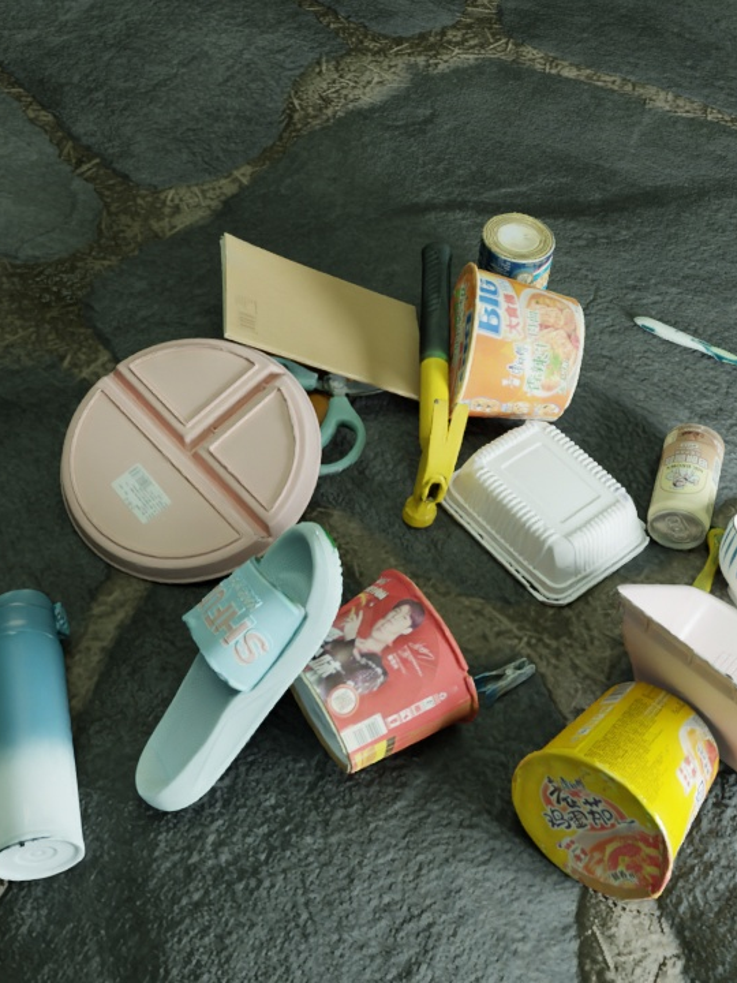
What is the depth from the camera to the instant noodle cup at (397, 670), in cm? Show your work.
Edge pixels: (385, 570), (470, 719)
Physical size across the view: about 13.3 cm
Apparent size = sqrt((470 - 385)^2 + (719 - 570)^2) = 172 px
Focal length: about 1250 px
Depth = focal length * physical size / apparent size = 1250 * 13.3 / 172 = 96.7 cm
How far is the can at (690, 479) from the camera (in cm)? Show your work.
Edge pixels: (702, 425), (672, 549)
Physical size across the view: about 12.1 cm
Apparent size = sqrt((702 - 672)^2 + (549 - 425)^2) = 128 px
Depth = focal length * physical size / apparent size = 1250 * 12.1 / 128 = 118.2 cm
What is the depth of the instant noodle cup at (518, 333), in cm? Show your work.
Edge pixels: (473, 264), (474, 417)
Physical size across the view: about 14.7 cm
Apparent size = sqrt((474 - 473)^2 + (417 - 264)^2) = 153 px
Depth = focal length * physical size / apparent size = 1250 * 14.7 / 153 = 120.1 cm
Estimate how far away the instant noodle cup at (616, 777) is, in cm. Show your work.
Edge pixels: (655, 686), (569, 875)
Physical size across the view: about 15.8 cm
Apparent size = sqrt((655 - 569)^2 + (875 - 686)^2) = 208 px
Depth = focal length * physical size / apparent size = 1250 * 15.8 / 208 = 95.0 cm
